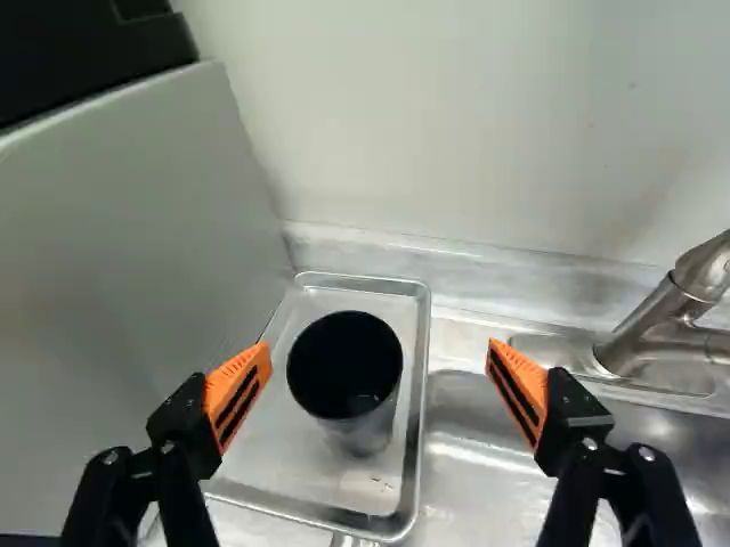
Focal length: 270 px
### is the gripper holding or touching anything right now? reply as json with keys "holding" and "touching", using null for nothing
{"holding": null, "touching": null}

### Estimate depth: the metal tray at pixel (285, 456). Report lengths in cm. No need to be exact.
Depth: 31 centimetres.

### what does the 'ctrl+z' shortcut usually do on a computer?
undoes the last action

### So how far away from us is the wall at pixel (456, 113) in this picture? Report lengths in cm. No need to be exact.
Close to 30 centimetres.

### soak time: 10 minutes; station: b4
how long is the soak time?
10 minutes

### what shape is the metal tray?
rectangular with rounded corners

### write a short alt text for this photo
an open gripper with orange fingertips reaches toward a dark cup on a metal tray beside a sink.

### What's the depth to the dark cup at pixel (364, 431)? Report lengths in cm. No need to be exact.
Approximately 22 centimetres.

